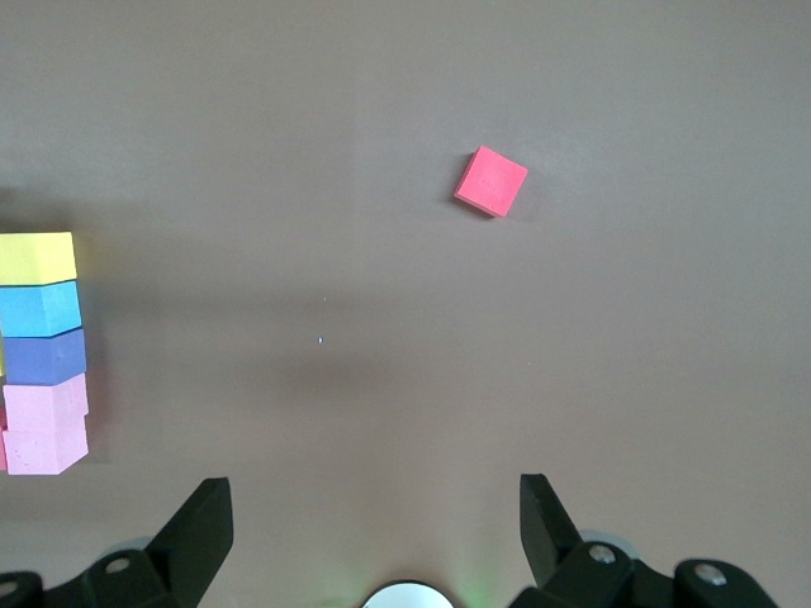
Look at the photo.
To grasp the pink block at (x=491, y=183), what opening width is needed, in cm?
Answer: 6.3 cm
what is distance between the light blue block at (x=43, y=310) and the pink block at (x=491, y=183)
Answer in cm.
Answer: 55.0 cm
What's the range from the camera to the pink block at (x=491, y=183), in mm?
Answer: 553 mm
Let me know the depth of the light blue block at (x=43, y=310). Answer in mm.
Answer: 581 mm
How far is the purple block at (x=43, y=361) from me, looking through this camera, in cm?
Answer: 59.1 cm
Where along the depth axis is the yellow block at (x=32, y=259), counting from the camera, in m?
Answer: 0.572 m
